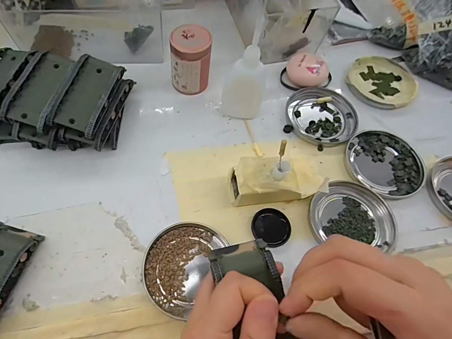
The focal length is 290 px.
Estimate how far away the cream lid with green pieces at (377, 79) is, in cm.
35.9
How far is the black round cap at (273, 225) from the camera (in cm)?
27.3
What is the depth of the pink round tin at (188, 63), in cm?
32.9
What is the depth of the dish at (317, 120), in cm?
33.3
